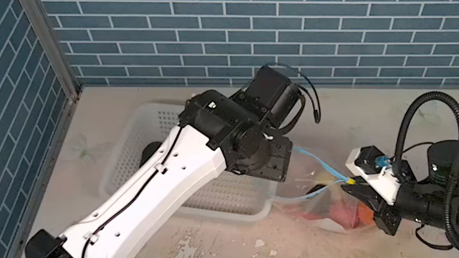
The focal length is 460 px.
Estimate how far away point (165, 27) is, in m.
1.11
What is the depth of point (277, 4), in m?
1.07
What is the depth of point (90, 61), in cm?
121.2
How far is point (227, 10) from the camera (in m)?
1.08
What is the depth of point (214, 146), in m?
0.50
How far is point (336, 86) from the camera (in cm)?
125.9
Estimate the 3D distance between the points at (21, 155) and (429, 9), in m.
1.00
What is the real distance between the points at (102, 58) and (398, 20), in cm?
76.0
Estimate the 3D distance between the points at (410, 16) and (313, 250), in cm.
59.4
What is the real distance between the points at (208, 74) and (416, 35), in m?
0.55
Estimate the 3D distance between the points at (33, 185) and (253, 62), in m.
0.62
